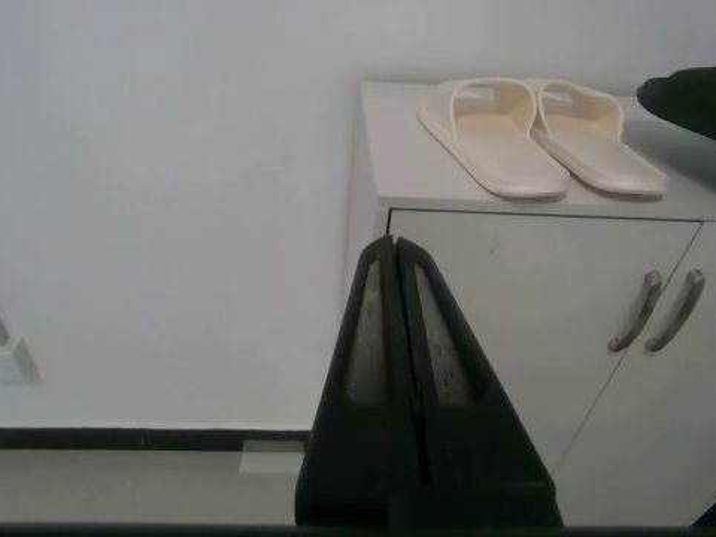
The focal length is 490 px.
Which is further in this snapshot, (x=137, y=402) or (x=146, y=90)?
(x=137, y=402)

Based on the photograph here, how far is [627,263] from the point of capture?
0.301 metres

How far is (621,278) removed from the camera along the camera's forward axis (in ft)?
1.012

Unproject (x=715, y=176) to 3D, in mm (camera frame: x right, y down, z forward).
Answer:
(241, -62, 323)

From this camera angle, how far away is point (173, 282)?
537 mm

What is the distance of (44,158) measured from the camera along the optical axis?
446 mm

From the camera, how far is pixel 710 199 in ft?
0.977

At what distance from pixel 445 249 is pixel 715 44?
39.1cm

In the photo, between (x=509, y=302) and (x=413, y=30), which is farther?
(x=413, y=30)

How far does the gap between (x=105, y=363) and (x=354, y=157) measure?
411 mm

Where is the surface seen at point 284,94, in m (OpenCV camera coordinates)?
(-0.067, -0.156, 0.433)

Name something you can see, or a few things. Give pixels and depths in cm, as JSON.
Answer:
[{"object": "cabinet", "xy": [506, 312], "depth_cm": 31.7}]

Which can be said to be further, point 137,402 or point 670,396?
point 137,402

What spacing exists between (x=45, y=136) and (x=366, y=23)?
0.306 metres

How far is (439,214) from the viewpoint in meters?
0.266

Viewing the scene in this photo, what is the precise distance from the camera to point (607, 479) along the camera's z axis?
46.6 centimetres

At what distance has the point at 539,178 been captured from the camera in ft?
0.878

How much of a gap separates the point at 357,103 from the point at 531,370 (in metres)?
0.272
